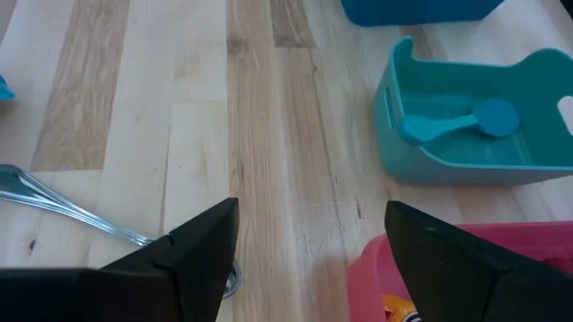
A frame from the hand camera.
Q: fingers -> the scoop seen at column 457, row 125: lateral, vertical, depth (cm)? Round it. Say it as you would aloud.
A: right eleven centimetres, up one centimetre, forward ten centimetres
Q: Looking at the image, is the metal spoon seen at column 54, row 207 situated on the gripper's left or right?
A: left
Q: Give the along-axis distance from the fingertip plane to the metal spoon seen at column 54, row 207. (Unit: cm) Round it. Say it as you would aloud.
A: seven centimetres
